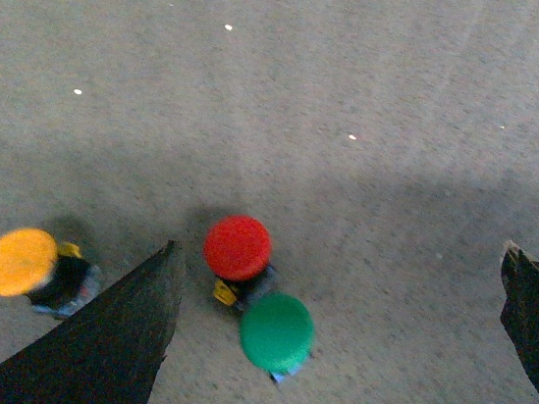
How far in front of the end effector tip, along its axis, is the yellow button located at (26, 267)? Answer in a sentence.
Projected onto the approach axis, the distance from the fingertips to the yellow button located at (26, 267) comes to 3 inches.

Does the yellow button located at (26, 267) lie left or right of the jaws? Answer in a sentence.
With the gripper as reference, the yellow button located at (26, 267) sits to the left.

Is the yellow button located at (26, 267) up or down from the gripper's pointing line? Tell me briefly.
The gripper should go down.

